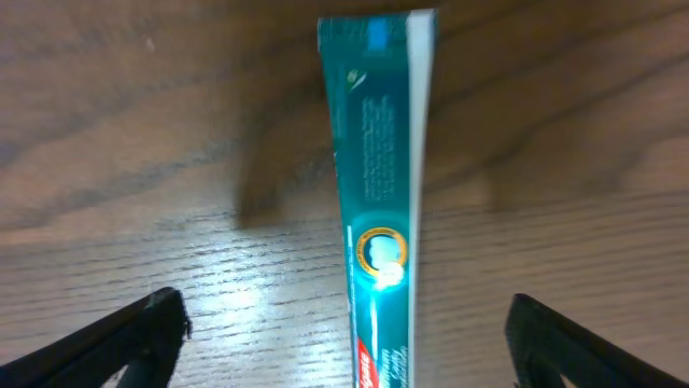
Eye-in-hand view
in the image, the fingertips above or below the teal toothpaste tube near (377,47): below
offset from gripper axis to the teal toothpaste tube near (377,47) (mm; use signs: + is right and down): (10, -67)
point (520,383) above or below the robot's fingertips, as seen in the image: below
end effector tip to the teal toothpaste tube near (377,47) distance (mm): 77
